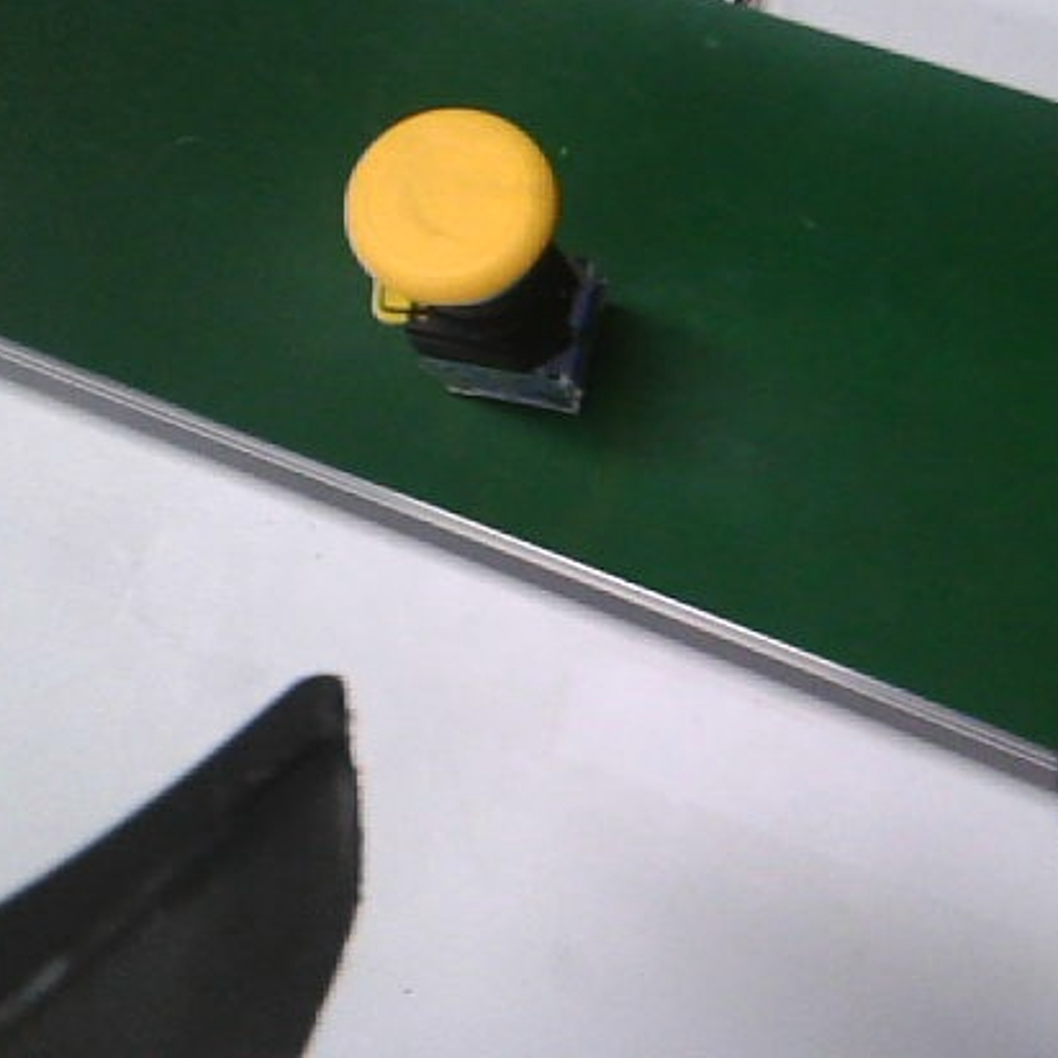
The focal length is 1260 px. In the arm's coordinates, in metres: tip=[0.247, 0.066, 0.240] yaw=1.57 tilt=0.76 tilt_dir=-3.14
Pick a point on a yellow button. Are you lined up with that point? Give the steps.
Yellow button: pixel (453, 196)
Going straight down, the gripper lands at: (737, 884)
Error right in the image ≈ -0.045 m
Error up in the image ≈ 0.104 m
Image right, in the arm's axes = (cos(yaw), sin(yaw)) = (cos(1.57), sin(1.57)) = (0.001, 1.000)
Image up, in the arm's axes = (-sin(yaw), cos(yaw)) = (-1.000, 0.001)
Move = error right · image right + error up · image up = -0.045 · (0.001, 1.000) + 0.104 · (-1.000, 0.001) = (-0.104, -0.045) m
Target = tip + move = (0.247, 0.066) + (-0.104, -0.045) = (0.143, 0.021) m
Distance to move = √((-0.104)² + (-0.045)²) = 0.113 m
Lined up (within 0.02 m)? 0.113 ≥ 0.02, so no
